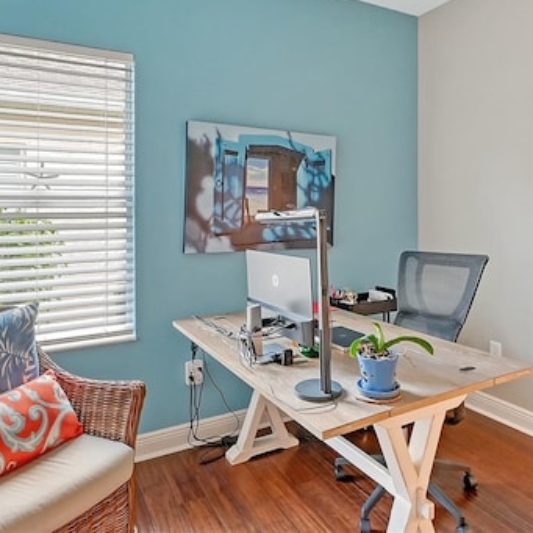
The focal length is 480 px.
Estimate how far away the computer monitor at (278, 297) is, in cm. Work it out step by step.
Edges: (300, 257), (300, 344)
True size ~ 34.7 cm
Apparent size = 344 - 257 = 87 px
Depth = focal length * true size / apparent size = 480 * 34.7 / 87 = 191.4 cm
